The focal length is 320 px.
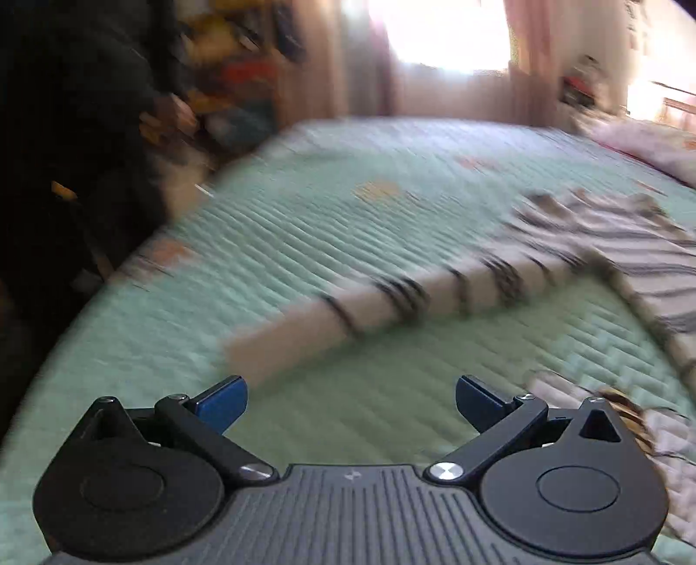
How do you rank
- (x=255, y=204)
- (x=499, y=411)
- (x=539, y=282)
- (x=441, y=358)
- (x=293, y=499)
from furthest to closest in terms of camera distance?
(x=255, y=204), (x=539, y=282), (x=441, y=358), (x=499, y=411), (x=293, y=499)

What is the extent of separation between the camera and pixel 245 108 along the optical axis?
65.24 inches

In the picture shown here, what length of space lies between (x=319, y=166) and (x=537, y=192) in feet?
1.475

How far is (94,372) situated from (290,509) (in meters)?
0.286

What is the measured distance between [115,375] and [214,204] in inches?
15.02

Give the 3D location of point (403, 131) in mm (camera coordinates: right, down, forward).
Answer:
(181, -615, 1053)

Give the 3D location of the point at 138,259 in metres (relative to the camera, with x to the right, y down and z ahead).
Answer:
(-0.306, -0.060, 0.390)

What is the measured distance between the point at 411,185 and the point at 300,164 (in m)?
0.303

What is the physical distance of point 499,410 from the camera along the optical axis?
0.325 ft

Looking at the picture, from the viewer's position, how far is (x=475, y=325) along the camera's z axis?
24.9 centimetres

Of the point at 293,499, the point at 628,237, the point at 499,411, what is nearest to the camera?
the point at 293,499

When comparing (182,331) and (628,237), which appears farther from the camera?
(628,237)

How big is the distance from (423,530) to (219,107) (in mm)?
2153

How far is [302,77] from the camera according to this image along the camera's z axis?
1.712m

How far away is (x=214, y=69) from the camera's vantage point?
1.464m

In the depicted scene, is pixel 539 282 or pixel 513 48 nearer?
pixel 539 282

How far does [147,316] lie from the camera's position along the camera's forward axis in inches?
11.19

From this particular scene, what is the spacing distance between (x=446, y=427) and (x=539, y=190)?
0.528 metres

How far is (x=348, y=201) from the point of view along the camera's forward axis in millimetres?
477

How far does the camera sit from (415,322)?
0.839ft

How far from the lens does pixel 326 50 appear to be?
1.603 metres

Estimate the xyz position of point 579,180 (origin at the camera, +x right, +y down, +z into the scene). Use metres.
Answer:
(0.535, -0.285, 0.592)

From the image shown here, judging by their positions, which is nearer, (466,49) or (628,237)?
(628,237)
